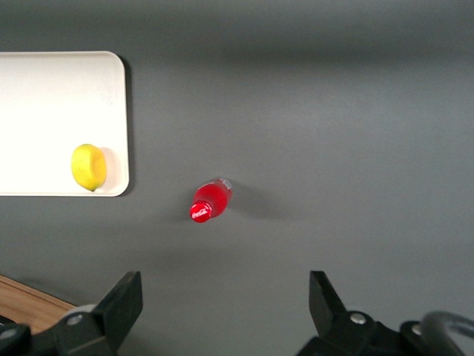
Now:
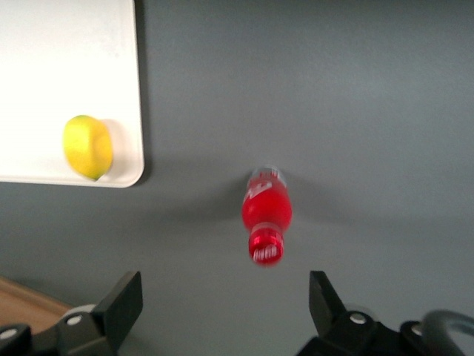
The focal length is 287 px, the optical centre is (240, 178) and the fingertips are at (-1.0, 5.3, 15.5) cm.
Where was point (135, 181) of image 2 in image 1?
[122, 191]
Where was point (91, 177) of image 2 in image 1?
[89, 189]
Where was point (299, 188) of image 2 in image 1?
[243, 192]
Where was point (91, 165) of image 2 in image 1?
[90, 178]
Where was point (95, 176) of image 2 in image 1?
[92, 188]
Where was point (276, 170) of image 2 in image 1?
[224, 178]
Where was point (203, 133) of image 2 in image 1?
[172, 155]
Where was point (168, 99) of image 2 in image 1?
[147, 132]
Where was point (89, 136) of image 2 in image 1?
[90, 158]
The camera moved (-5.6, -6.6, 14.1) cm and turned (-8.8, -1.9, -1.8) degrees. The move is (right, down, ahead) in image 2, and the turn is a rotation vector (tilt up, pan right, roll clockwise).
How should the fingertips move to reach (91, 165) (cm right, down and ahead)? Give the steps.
In image 1: (90, 178)
Lens distortion: small
Corrected for the turn = (90, 178) rotated by (8.8, 1.9, 1.8) degrees = (101, 129)
Shift in y = 129 − 165 = -36 px
Pixels from centre = 129 − 178 = -49 px
Depth = (focal length × move down − pixels from centre × move ahead) / shift = (287 × (-6.6) − (-49) × 14.1) / (-36) = (-1894.2 − (-690.9)) / (-36) = -1203.3 / (-36) = 33.4 cm
Right of the camera ≈ -17.6 cm
Down from the camera ≈ -1.6 cm
Offset = (right, down, depth) − fingertips = (-17.6, -1.6, 33.4) − (-1.0, 5.3, 15.5) = (-16.6, -6.9, 17.9) cm
Between the fingers? no
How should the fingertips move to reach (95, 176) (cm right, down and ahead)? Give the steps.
In image 1: (92, 188)
Lens distortion: small
Corrected for the turn = (92, 188) rotated by (8.8, 1.9, 1.8) degrees = (103, 139)
Shift in y = 139 − 176 = -37 px
Pixels from centre = 139 − 178 = -39 px
Depth = (focal length × move down − pixels from centre × move ahead) / shift = (287 × (-6.6) − (-39) × 14.1) / (-37) = (-1894.2 − (-549.9)) / (-37) = -1344.3 / (-37) = 36.3 cm
Right of the camera ≈ -18.6 cm
Down from the camera ≈ -0.2 cm
Offset = (right, down, depth) − fingertips = (-18.6, -0.2, 36.3) − (-1.0, 5.3, 15.5) = (-17.6, -5.5, 20.8) cm
Between the fingers? no
